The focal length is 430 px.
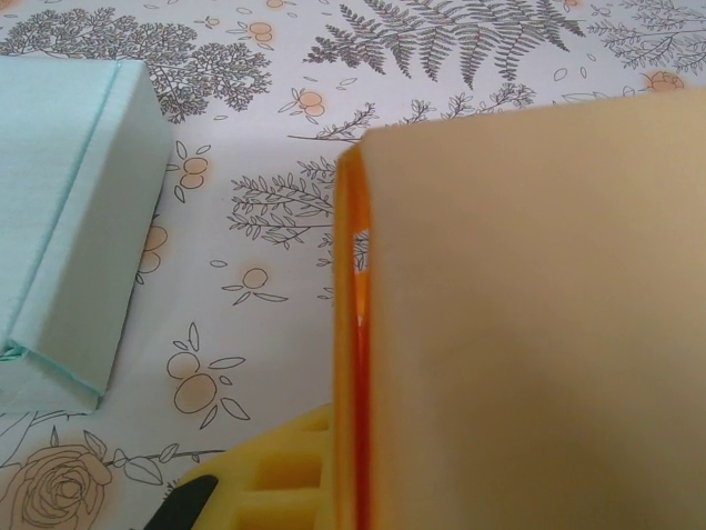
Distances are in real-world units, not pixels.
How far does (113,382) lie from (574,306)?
5.12 inches

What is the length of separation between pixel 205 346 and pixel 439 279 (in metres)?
0.096

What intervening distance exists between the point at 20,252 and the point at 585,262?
0.123 meters

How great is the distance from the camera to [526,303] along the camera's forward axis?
0.065m

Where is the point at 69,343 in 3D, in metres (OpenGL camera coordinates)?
(-0.070, -0.019, -0.106)

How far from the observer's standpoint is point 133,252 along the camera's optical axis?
143 mm

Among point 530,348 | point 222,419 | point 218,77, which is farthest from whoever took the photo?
point 218,77

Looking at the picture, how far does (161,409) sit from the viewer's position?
129 millimetres

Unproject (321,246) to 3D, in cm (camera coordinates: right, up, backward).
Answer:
(-1.2, 0.7, -16.0)

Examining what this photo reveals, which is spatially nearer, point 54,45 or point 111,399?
point 111,399

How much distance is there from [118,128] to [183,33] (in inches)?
4.68

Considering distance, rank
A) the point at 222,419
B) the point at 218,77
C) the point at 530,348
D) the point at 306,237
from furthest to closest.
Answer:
the point at 218,77, the point at 306,237, the point at 222,419, the point at 530,348

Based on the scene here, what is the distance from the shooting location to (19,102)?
129 millimetres

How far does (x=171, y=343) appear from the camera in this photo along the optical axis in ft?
0.456

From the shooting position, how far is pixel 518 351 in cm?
6.1

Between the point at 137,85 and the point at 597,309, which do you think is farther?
the point at 137,85

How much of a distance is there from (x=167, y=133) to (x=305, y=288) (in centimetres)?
8.4

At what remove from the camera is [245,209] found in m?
0.167

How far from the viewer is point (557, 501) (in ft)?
0.166

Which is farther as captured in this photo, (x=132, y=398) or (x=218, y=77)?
(x=218, y=77)

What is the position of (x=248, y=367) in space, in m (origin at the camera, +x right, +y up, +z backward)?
(-0.033, -0.032, -0.137)

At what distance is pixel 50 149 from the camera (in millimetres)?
122
